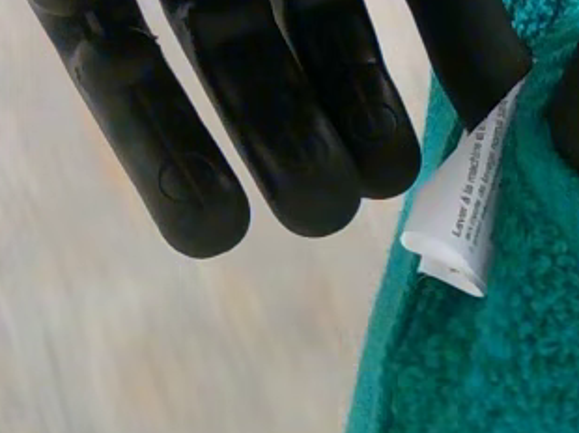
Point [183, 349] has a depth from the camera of 56.3 centimetres.
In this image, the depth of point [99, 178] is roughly 61.0 centimetres.
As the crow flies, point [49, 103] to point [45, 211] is 9.3 centimetres.
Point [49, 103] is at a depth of 63.4 centimetres.
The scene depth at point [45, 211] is 60.7 centimetres.
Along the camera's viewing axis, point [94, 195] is 60.7 centimetres out.
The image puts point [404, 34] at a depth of 61.1 centimetres.
